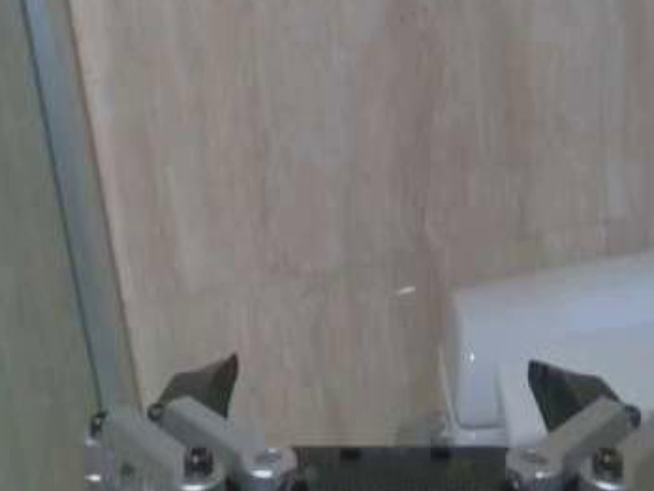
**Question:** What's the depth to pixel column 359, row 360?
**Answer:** 27.9 inches

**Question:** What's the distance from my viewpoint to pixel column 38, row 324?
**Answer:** 28.7 inches

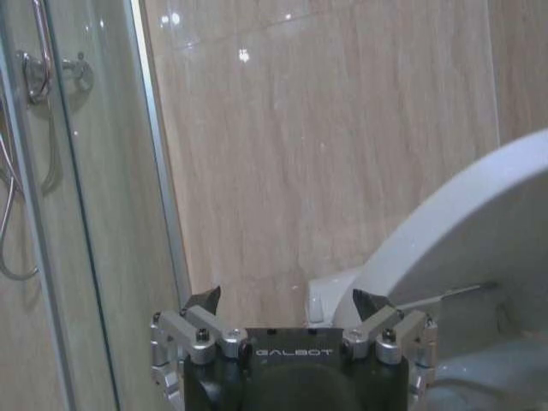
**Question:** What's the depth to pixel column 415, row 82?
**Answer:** 33.1 inches

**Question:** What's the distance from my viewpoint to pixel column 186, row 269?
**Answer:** 34.2 inches

